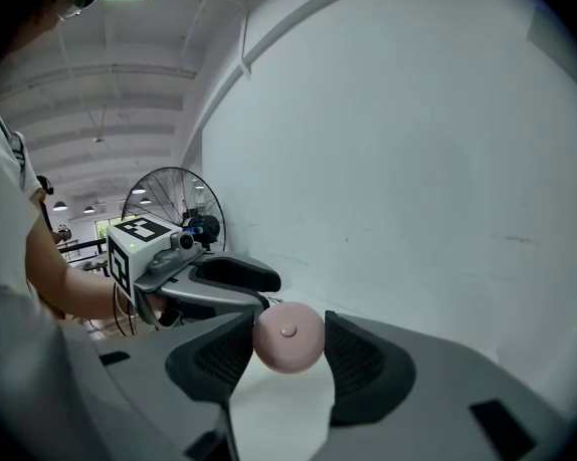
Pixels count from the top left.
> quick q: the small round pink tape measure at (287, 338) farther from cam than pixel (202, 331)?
yes
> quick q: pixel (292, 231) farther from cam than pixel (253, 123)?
no
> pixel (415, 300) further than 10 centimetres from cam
yes
